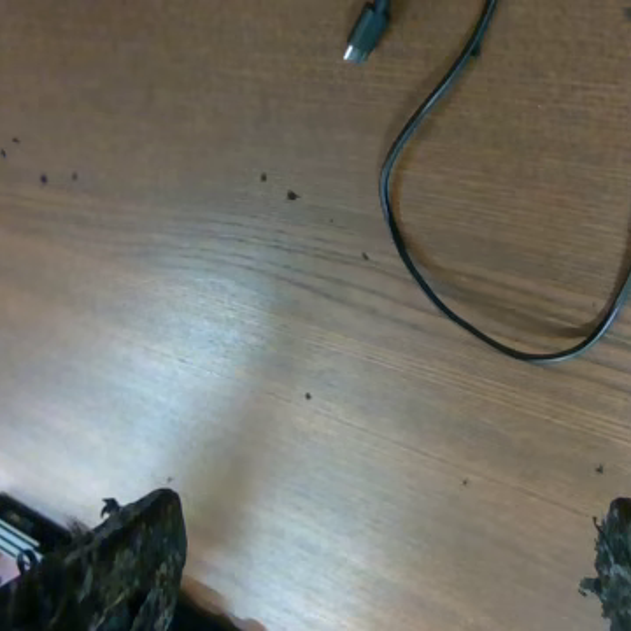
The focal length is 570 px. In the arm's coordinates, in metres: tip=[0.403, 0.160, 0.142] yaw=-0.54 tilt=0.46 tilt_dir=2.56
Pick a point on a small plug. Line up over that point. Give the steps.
Small plug: pixel (370, 27)
Where the gripper would land: (576, 265)
Offset right in the image ≈ -0.084 m
Offset up in the image ≈ 0.084 m
Image right, in the arm's axes = (cos(yaw), sin(yaw)) = (cos(-0.54), sin(-0.54)) = (0.858, -0.514)
Image up, in the arm's axes = (-sin(yaw), cos(yaw)) = (0.514, 0.858)
Move = offset right * image right + offset up * image up = -0.084 * (0.858, -0.514) + 0.084 * (0.514, 0.858) = (-0.029, 0.115) m
New position = tip + move = (0.403, 0.160) + (-0.029, 0.115) = (0.374, 0.275) m
Distance to move = sqrt((-0.029)^2 + 0.115^2) = 0.119 m
Lined up already (within 0.02 m)? 0.119 >= 0.02, so no
